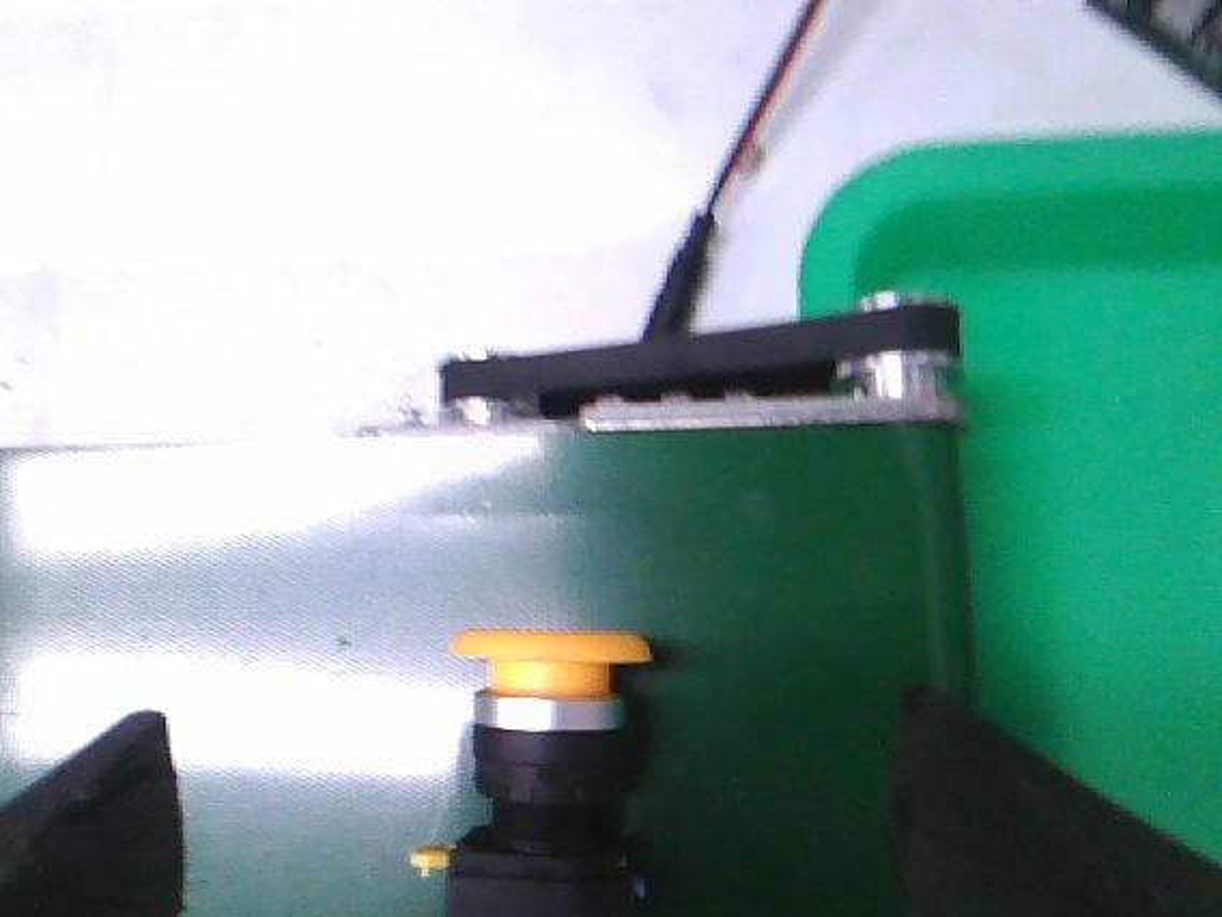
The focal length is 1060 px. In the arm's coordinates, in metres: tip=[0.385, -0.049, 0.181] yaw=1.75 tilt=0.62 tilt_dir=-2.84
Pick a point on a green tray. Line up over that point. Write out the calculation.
Green tray: at (1076, 248)
Where the gripper would land: (592, 776)
Gap right in the picture ≈ 0.128 m
Gap up in the picture ≈ 0.130 m
Picture right, in the arm's axes = (cos(yaw), sin(yaw)) = (cos(1.75), sin(1.75)) = (-0.178, 0.984)
Picture up, in the arm's axes = (-sin(yaw), cos(yaw)) = (-0.984, -0.178)
Move = gap right * picture right + gap up * picture up = 0.128 * (-0.178, 0.984) + 0.130 * (-0.984, -0.178) = (-0.151, 0.103) m
Target = tip + move = (0.385, -0.049) + (-0.151, 0.103) = (0.234, 0.054) m
Length of the move = sqrt((-0.151)^2 + 0.103^2) = 0.183 m
Lined up to begin with (within 0.02 m)? 0.183 >= 0.02, so no
